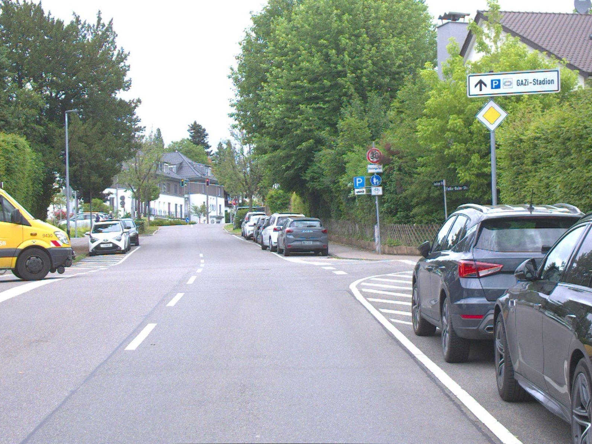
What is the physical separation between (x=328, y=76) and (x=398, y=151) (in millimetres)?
16978

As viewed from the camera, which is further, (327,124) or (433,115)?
(327,124)

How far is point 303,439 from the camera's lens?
27.8ft

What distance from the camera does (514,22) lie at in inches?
2157

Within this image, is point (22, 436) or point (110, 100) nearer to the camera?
point (22, 436)

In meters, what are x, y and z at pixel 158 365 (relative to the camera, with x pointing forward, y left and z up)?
(12.26, 1.33, -1.38)

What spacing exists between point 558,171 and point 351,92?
41988mm

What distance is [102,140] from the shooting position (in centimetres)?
5972

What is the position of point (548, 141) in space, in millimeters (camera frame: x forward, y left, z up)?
(22346, -4441, 1407)

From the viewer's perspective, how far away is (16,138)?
1875 inches

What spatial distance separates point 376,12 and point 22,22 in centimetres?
1785

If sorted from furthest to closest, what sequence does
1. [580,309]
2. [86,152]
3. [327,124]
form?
[327,124] > [86,152] > [580,309]

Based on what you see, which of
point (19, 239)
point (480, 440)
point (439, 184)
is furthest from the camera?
point (439, 184)

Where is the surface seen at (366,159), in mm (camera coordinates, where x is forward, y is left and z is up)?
(52723, -2913, 2568)

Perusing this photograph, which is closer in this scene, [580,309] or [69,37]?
[580,309]

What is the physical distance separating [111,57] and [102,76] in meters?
1.03

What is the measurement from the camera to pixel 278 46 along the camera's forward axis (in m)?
68.7

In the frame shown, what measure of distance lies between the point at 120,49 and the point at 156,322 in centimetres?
4604

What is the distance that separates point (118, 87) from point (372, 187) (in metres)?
18.2

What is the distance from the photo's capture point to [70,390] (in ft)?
34.9

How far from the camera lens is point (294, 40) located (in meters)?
66.1

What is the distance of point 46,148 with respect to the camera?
192 ft

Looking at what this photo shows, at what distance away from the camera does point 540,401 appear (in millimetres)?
8752
